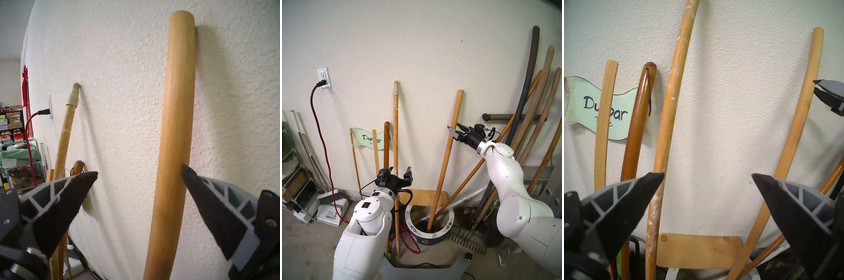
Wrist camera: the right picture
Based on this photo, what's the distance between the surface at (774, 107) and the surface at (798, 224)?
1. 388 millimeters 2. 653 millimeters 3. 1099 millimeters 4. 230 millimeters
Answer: 1
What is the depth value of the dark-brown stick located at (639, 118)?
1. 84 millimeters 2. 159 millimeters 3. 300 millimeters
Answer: 3
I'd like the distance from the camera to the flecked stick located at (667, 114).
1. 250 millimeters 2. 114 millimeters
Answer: 1
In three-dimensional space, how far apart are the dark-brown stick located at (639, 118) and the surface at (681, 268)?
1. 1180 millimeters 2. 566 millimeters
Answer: 2
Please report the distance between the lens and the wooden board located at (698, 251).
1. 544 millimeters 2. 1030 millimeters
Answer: 1
